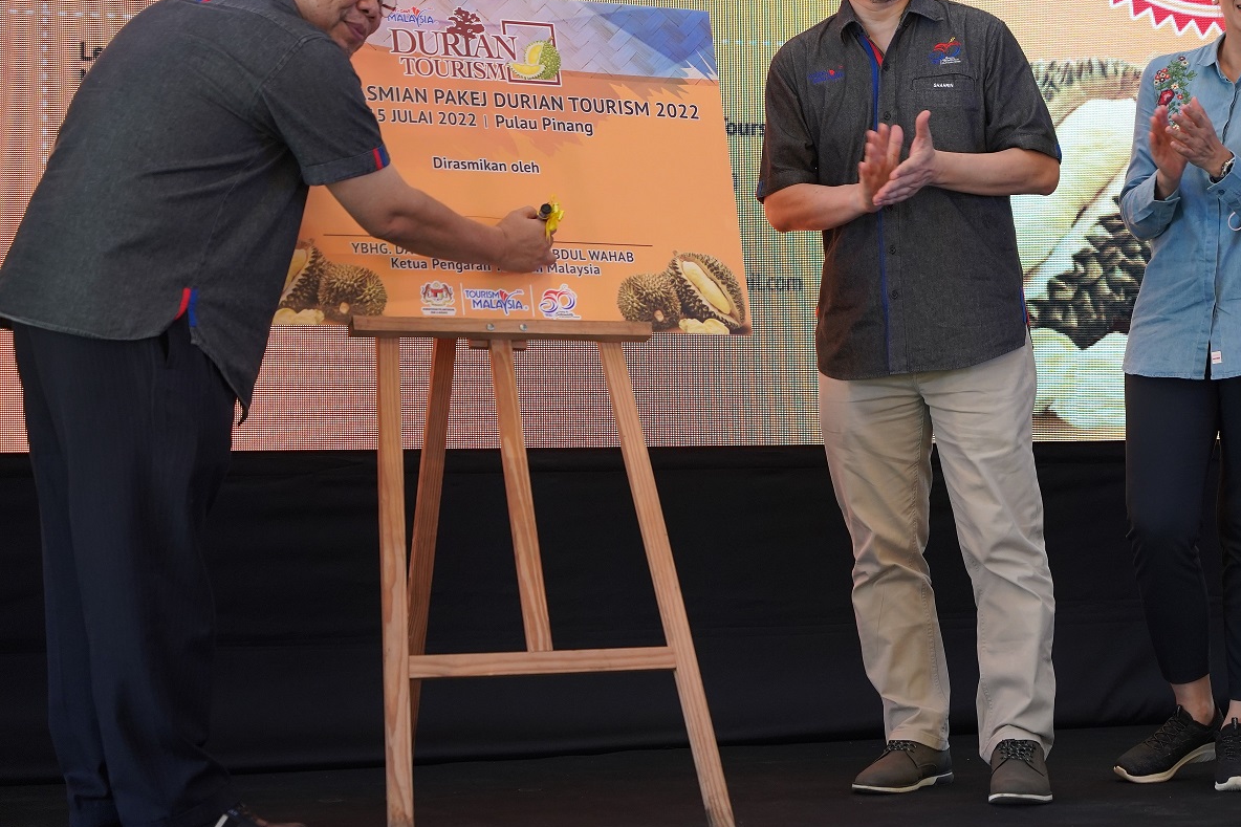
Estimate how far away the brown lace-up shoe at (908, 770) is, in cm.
642.0
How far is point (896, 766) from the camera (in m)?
6.37
